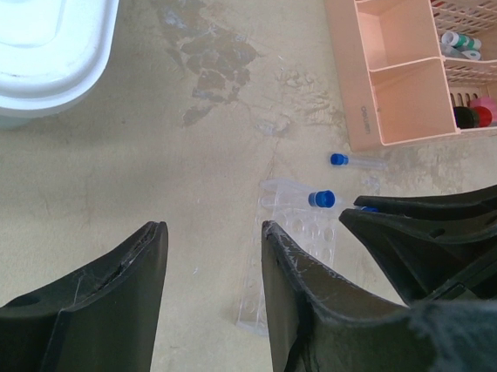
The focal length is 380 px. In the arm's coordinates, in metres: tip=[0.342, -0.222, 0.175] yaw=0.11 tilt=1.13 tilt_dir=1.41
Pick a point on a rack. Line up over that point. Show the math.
Rack: pixel (304, 222)
Spot straight below the gripper: (115, 240)
Offset right in the image ≈ 0.187 m
Offset up in the image ≈ 0.022 m
Image right, in the arm's axes = (cos(yaw), sin(yaw)) = (cos(0.11), sin(0.11)) = (0.994, 0.110)
Image up, in the arm's axes = (-sin(yaw), cos(yaw)) = (-0.110, 0.994)
Move = offset right × image right + offset up × image up = 0.187 × (0.994, 0.110) + 0.022 × (-0.110, 0.994) = (0.183, 0.042) m
Goal = tip + move = (0.342, -0.222) + (0.183, 0.042) = (0.525, -0.180) m
Distance to move = √(0.183² + 0.042²) = 0.188 m
Lined up before the move (within 0.02 m)? 0.188 ≥ 0.02, so no
